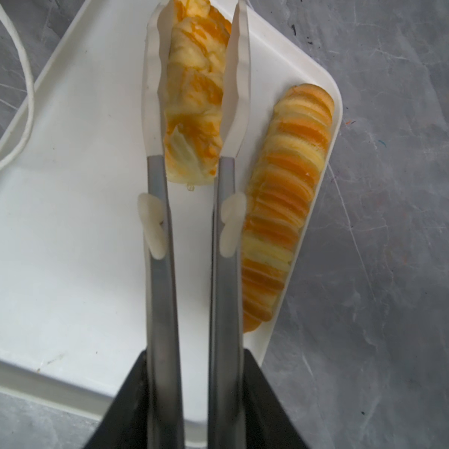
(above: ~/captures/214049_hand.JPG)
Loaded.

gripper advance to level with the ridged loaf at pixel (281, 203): 10.9 cm.
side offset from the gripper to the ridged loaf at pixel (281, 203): Right 6.6 cm.
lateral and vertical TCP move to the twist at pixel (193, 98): Right 0.2 cm, up 8.0 cm.
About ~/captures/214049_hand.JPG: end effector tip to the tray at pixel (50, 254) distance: 12.1 cm.
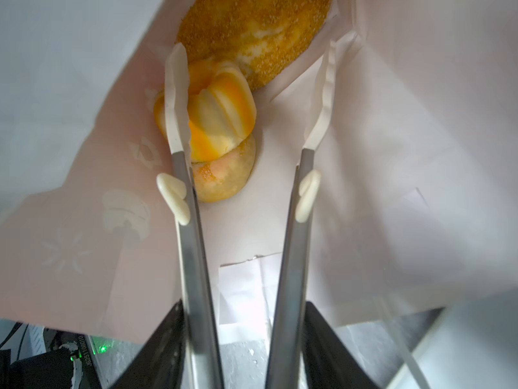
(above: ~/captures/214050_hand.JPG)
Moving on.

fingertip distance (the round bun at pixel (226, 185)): 12.2 cm.
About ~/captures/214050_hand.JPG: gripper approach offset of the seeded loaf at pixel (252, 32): 14.7 cm.
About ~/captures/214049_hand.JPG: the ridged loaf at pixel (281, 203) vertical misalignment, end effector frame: Up 1.2 cm.
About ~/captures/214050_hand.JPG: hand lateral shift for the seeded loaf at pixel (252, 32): Right 1.1 cm.
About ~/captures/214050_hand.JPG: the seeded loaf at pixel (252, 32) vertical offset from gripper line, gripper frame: Up 11.2 cm.
